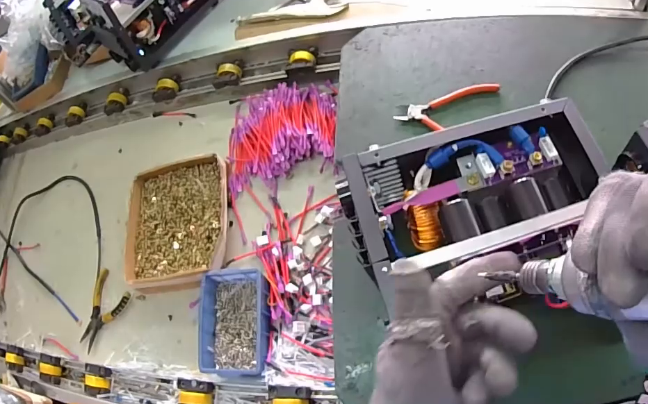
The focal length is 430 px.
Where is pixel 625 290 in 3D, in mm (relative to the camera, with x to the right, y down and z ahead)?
(108, 33, 124)

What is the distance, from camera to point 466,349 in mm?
267

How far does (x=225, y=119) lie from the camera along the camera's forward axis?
851mm

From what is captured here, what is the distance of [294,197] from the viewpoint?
0.669 meters

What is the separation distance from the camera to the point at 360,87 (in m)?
0.613

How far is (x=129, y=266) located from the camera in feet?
2.190

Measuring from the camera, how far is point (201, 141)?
79.9 centimetres

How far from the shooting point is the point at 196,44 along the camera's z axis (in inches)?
30.98

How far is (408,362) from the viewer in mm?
231

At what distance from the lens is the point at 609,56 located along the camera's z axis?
0.524m
